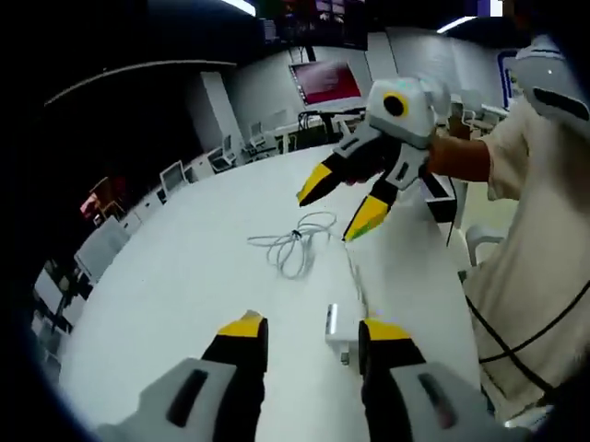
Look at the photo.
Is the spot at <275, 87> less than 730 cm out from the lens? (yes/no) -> Yes
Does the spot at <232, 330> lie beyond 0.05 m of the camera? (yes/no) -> Yes
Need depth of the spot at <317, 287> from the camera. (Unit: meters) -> Approx. 0.229 m
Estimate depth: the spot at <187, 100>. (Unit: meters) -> Approx. 2.852 m
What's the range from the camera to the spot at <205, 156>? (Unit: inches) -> Approx. 102.8 in
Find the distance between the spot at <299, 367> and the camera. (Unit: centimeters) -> Approx. 15.3 cm
